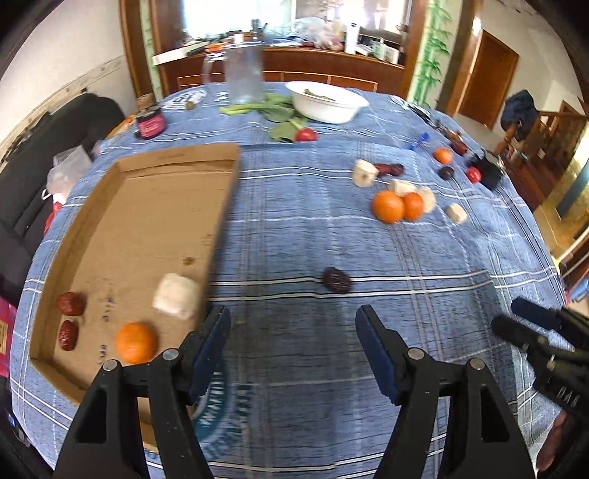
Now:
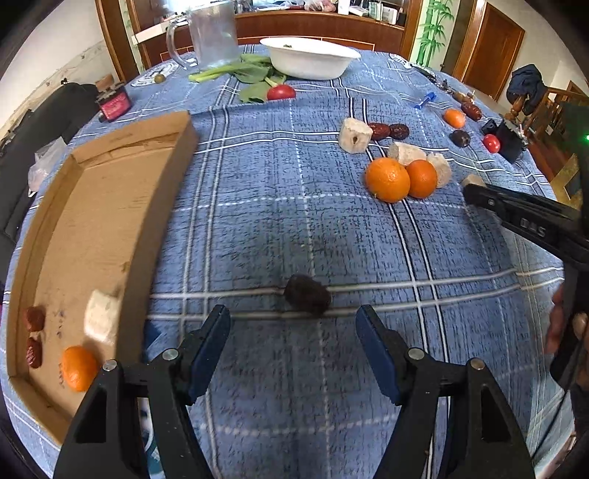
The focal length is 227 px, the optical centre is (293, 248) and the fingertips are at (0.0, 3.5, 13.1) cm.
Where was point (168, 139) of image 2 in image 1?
[216, 164]
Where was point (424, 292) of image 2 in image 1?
[415, 284]
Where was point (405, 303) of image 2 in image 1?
[401, 290]
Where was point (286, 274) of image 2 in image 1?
[320, 269]
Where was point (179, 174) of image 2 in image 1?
[232, 194]
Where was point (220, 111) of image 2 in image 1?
[257, 145]
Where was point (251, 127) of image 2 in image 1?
[284, 162]
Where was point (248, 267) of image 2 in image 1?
[293, 263]
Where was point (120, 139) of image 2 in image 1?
[171, 157]
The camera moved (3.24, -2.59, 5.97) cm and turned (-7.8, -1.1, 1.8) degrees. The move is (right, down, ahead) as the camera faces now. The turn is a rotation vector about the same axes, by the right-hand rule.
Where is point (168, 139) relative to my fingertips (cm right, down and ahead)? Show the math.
Same point in image 1: (216, 164)
Lens distortion: too large to triangulate
Estimated depth: about 18.9 cm
Right of the camera: about -13.0 cm
Down from the camera: about -11.3 cm
From the fingertips = (right, down, depth) - fingertips = (-13.0, -11.3, 18.9) - (0.0, 3.5, 13.1) = (-13.0, -14.8, 5.8) cm
If I closed now, would that point be between the fingertips? no
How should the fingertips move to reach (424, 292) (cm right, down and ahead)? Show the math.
Same point in image 1: (415, 284)
Lens distortion: large, but it mostly cancels out here
Without the rotation = (415, 284) rotated by (7.8, 1.1, -1.8) degrees = (420, 249)
Shift in y = 249 - 292 = -43 px
Pixels from centre = 249 - 248 = 1 px
Depth = (focal length * move down - pixels from centre * move ahead) / shift = (227 * (-2.59) - 1 * 5.97) / (-43) = (-587.93 - 5.97) / (-43) = -593.9 / (-43) = 13.8 cm
Right of the camera: about 9.2 cm
Down from the camera: about 3.1 cm
From the fingertips = (right, down, depth) - fingertips = (9.2, 3.1, 13.8) - (0.0, 3.5, 13.1) = (9.2, -0.4, 0.7) cm
If I closed now, would that point be between the fingertips? no
